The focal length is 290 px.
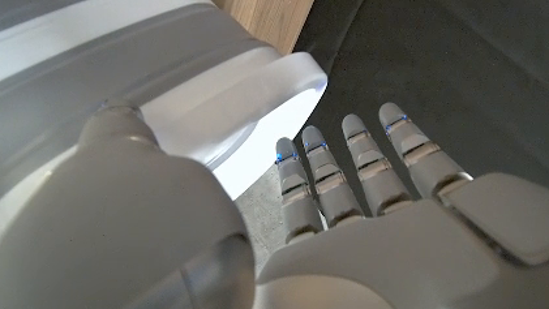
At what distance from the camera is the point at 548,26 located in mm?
327

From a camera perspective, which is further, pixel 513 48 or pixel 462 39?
pixel 462 39

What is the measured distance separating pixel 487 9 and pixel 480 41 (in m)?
0.040

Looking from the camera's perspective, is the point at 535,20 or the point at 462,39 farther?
the point at 462,39

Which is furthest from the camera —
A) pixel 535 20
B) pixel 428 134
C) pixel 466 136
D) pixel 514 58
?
pixel 428 134

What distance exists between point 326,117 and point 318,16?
0.225 metres

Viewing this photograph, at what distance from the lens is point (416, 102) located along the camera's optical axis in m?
0.513

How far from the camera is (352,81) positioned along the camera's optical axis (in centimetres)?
59.5

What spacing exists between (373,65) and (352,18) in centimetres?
9.0

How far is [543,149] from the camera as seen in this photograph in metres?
0.397

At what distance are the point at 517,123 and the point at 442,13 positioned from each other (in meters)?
0.194

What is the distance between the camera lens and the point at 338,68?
0.607 metres

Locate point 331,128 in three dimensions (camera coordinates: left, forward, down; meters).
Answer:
(-0.148, 0.717, -0.061)

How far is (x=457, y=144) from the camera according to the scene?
0.495 m

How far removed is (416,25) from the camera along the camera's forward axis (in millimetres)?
445

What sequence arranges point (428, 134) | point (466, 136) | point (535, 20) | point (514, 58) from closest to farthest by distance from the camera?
point (535, 20) < point (514, 58) < point (466, 136) < point (428, 134)

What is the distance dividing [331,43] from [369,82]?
109mm

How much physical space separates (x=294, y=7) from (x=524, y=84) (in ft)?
1.266

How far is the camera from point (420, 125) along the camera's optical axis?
20.84 inches

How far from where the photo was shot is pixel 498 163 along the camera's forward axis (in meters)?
0.457

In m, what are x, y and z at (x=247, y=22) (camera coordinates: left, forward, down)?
(0.041, 0.465, -0.193)

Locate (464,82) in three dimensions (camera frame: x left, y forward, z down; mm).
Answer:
(-310, 433, -107)

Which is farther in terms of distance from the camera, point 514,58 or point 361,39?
point 361,39
